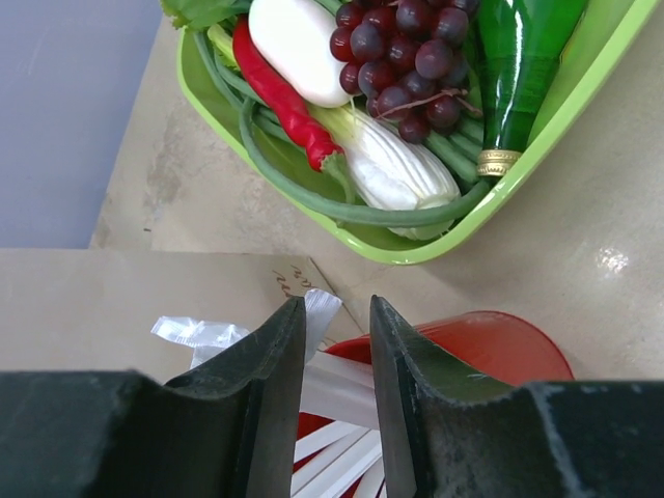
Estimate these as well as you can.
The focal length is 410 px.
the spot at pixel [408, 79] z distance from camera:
9.0 inches
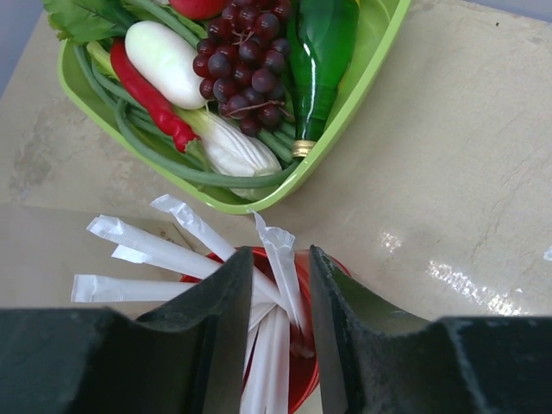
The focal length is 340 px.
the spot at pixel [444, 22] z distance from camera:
12.9 inches
